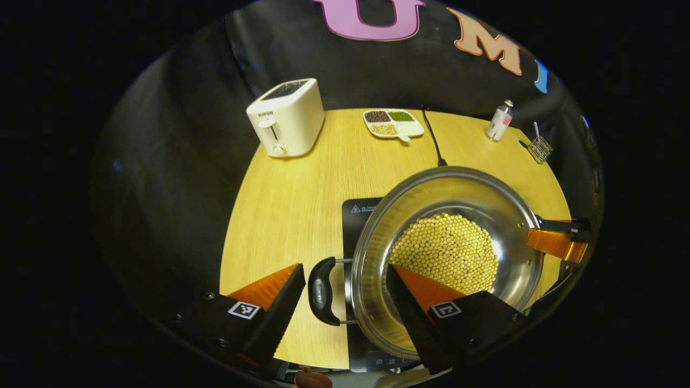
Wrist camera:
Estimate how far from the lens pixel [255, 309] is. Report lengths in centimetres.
6.4
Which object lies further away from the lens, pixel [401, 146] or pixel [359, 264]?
pixel [401, 146]
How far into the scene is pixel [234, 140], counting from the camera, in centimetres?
42.6
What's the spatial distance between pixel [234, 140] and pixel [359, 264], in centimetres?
52.9
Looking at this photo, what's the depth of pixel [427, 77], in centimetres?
38.1
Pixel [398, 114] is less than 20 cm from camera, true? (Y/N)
N.
